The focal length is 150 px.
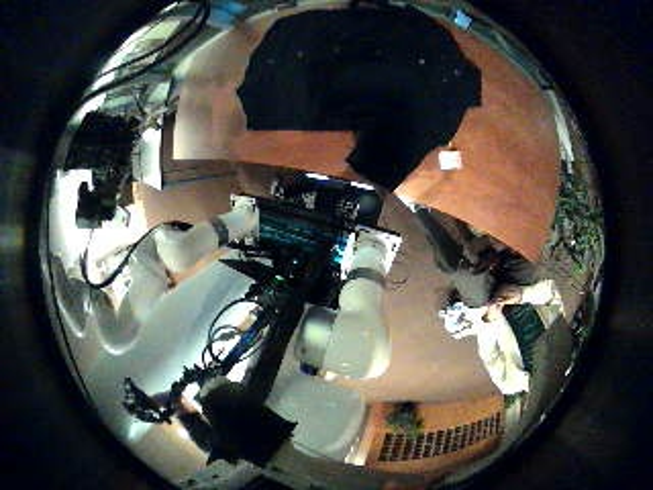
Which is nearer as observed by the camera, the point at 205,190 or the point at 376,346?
the point at 376,346

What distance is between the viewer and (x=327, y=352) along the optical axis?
0.170 metres

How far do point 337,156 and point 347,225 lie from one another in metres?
0.186

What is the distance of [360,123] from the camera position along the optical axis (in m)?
0.263

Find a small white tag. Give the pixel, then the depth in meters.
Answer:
(449, 158), 0.227 meters

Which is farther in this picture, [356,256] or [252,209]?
[252,209]

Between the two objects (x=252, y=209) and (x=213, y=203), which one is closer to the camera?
(x=252, y=209)

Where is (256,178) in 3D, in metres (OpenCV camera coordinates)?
(-0.584, -0.559, 1.265)

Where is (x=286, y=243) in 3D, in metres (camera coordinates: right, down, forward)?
(-0.120, 0.011, 0.527)

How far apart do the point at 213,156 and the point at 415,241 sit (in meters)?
1.280

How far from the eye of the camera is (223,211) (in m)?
1.588

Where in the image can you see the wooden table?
(511,154)

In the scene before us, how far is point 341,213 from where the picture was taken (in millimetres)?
464

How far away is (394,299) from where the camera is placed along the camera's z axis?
130.1cm

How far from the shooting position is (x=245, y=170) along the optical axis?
49.97 inches

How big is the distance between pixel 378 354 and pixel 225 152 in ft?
2.038

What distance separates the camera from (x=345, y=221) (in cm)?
42.2

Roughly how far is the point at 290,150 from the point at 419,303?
61.02 inches

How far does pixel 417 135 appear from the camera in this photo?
0.234 metres
